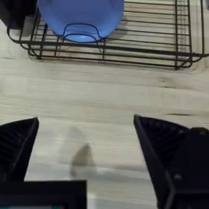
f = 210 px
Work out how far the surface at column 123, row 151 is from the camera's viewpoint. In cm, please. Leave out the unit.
44.5
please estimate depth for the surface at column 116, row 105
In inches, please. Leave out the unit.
18.5
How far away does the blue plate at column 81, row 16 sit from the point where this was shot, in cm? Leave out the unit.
46.2
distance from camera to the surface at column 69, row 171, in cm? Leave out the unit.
42.8
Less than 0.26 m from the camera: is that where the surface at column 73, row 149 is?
no
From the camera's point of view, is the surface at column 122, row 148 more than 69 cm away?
no
